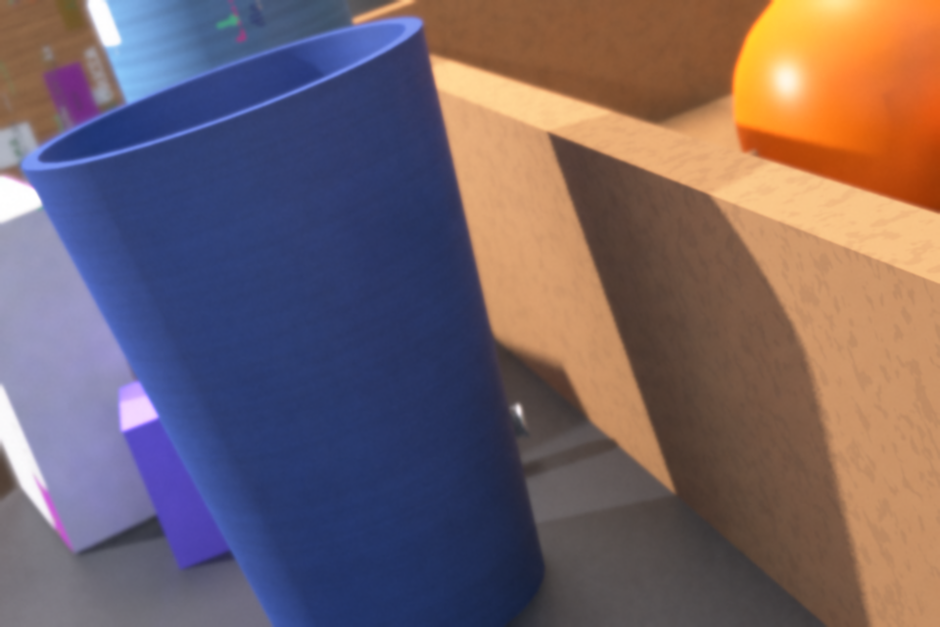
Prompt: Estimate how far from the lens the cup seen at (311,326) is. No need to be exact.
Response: 11 inches.

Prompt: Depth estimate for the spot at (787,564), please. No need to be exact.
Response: 11 inches.

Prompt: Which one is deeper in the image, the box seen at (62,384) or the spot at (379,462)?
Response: The box seen at (62,384).

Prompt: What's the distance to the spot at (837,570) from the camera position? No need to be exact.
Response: 10 inches.

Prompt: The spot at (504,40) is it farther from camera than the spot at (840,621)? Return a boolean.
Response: True

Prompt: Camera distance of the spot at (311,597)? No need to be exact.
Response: 12 inches.

